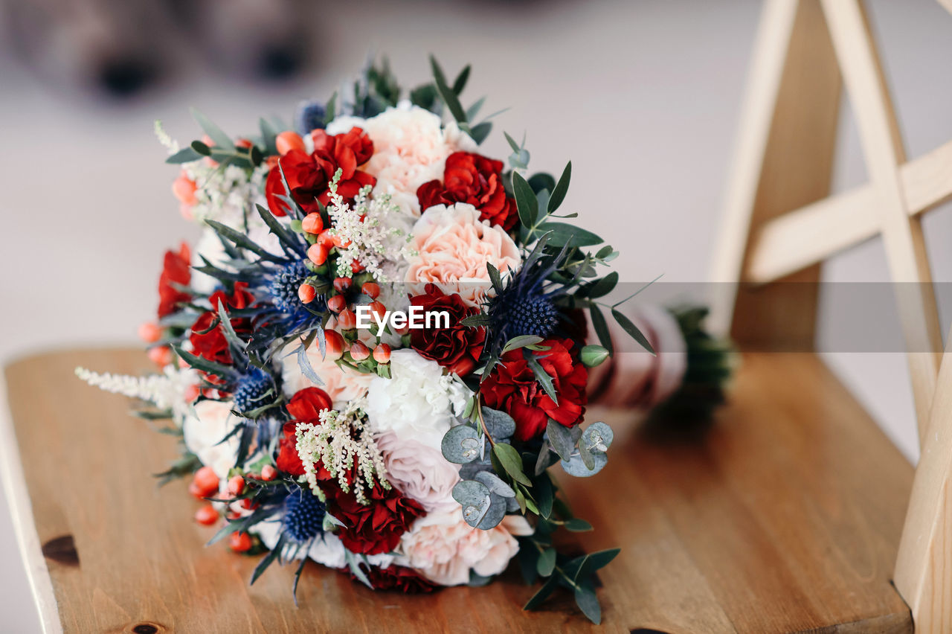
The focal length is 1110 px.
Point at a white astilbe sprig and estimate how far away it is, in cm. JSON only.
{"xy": [146, 387], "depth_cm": 51.7}
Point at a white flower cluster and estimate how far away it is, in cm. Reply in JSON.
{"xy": [366, 231], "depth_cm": 46.1}
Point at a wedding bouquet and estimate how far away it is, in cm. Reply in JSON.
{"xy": [387, 346], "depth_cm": 46.5}
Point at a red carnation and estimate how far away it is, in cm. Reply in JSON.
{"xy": [321, 170], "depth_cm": 48.1}
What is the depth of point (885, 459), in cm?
63.1
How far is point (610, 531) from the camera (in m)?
0.569
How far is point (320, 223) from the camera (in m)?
0.467
